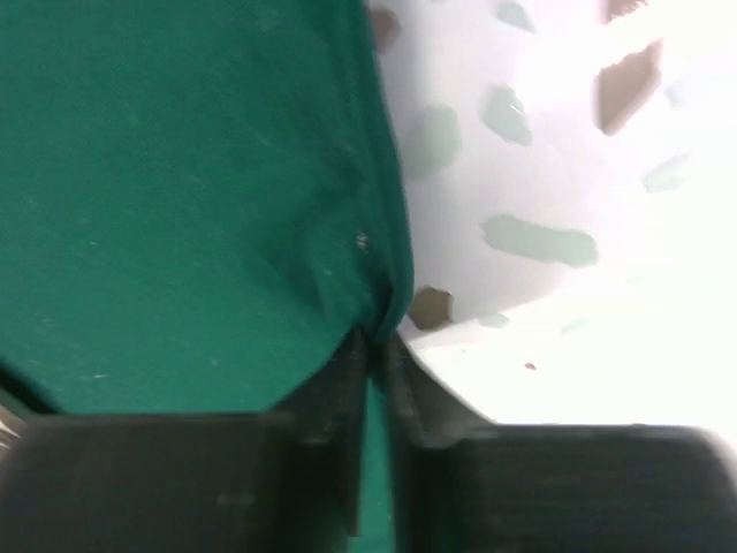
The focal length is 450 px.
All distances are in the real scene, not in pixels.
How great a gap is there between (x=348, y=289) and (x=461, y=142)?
53mm

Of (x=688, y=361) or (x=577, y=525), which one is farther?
(x=688, y=361)

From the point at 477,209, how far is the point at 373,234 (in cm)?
2.7

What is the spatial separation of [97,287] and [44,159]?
0.151 ft

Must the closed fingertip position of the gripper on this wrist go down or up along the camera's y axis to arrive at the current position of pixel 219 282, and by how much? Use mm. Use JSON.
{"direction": "up", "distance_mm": 18}

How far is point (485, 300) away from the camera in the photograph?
13.3 centimetres

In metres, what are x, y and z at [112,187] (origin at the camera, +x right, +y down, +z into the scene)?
(-0.073, -0.026, 0.123)

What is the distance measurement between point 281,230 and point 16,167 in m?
0.074

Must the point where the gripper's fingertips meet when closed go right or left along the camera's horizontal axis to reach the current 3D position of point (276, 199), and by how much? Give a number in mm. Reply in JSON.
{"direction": "left", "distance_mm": 25}

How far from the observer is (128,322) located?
0.523 feet

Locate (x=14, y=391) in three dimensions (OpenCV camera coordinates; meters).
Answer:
(-0.162, 0.048, 0.199)

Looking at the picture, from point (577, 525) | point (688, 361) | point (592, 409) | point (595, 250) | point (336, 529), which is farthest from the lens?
point (592, 409)

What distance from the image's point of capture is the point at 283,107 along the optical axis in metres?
0.103

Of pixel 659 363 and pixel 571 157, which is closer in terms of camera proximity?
pixel 571 157

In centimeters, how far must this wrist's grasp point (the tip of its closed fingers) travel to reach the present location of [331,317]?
1.7

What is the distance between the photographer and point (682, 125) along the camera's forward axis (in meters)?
0.094

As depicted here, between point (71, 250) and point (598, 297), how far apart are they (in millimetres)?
159

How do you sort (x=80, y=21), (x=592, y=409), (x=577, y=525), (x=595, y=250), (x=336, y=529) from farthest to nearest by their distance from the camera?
(x=592, y=409) > (x=595, y=250) > (x=80, y=21) > (x=336, y=529) > (x=577, y=525)

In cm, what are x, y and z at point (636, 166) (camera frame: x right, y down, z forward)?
(5.8, -2.6, 10.1)

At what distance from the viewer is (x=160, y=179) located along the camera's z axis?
120 mm

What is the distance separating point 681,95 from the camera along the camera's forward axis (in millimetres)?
90

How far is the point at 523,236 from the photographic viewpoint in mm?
117

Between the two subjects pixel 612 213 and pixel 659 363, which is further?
pixel 659 363

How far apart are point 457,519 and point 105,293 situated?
0.153 meters

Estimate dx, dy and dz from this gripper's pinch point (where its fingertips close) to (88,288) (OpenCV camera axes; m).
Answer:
(-0.096, -0.016, 0.001)

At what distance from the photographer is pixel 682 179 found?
102 millimetres

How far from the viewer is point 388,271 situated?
0.128m
